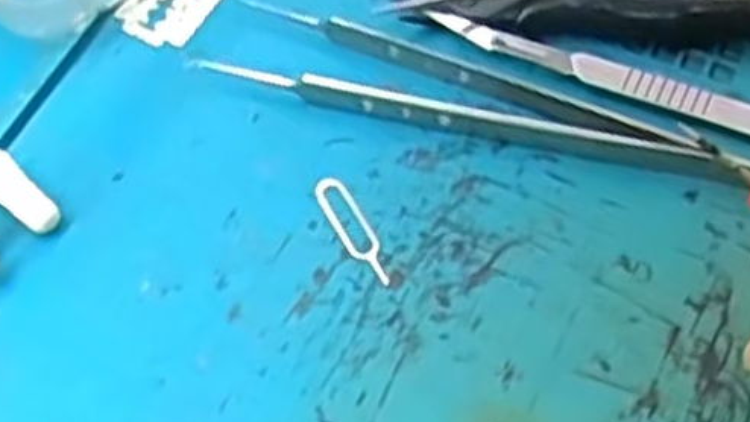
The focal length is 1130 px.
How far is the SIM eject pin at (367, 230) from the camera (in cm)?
27.4
